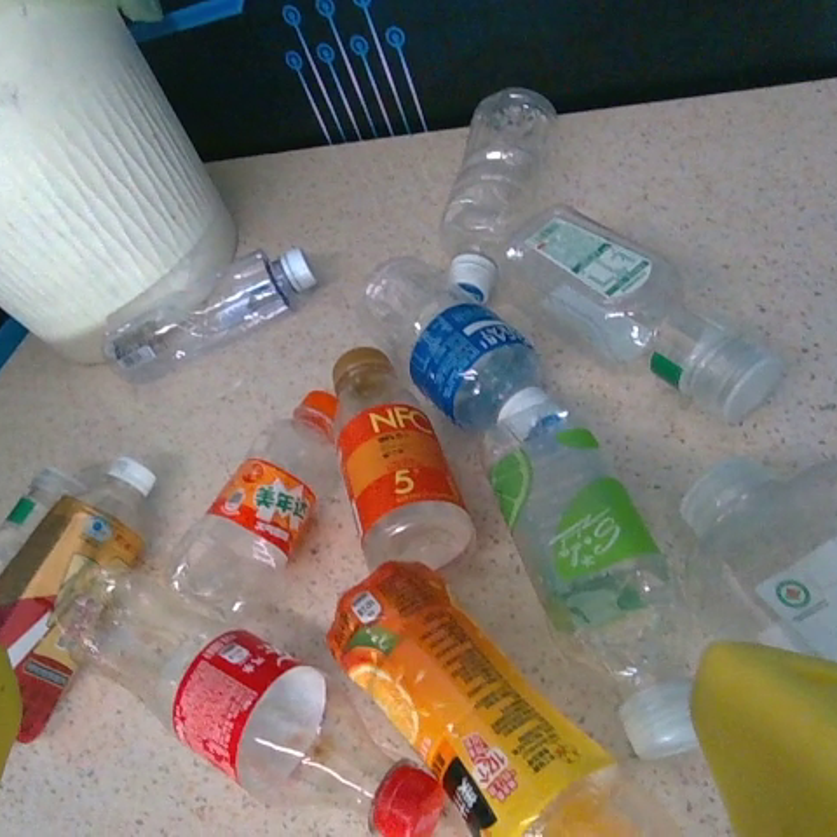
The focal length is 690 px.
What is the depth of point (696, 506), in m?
0.301
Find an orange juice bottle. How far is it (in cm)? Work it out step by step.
Location: (480, 707)
Edge pixels: (441, 782), (535, 691)
Size in pixels = √((535 − 441)² + (782 − 691)²) = 131 px
Real size ≈ 5.2 cm
Distance from the camera = focal length × real size / size in pixels = 690 × 5.2 / 131 = 27.4 cm
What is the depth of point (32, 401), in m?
0.643
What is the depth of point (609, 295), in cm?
36.3
